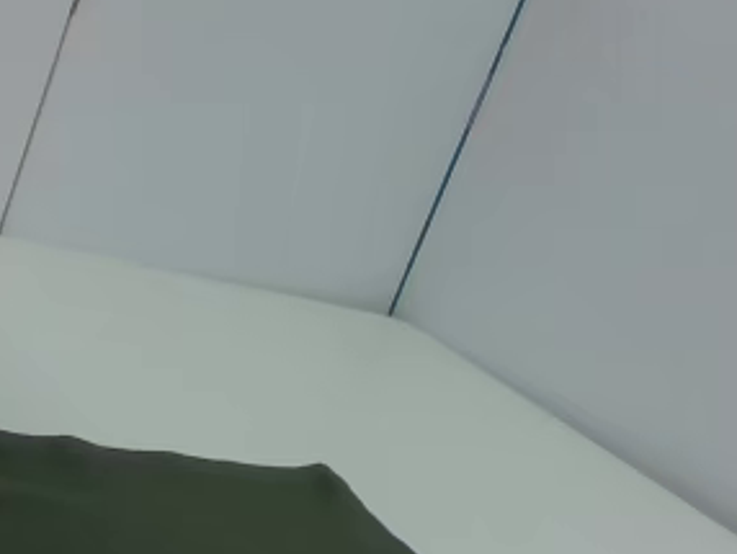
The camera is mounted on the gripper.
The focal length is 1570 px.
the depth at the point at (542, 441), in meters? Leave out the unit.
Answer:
1.061
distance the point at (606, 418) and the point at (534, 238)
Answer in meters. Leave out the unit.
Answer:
0.147
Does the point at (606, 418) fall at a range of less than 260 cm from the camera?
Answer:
Yes.
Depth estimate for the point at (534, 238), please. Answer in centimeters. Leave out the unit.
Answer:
117.5
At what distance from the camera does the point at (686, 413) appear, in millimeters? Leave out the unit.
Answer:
1076
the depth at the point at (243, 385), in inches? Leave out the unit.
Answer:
35.8
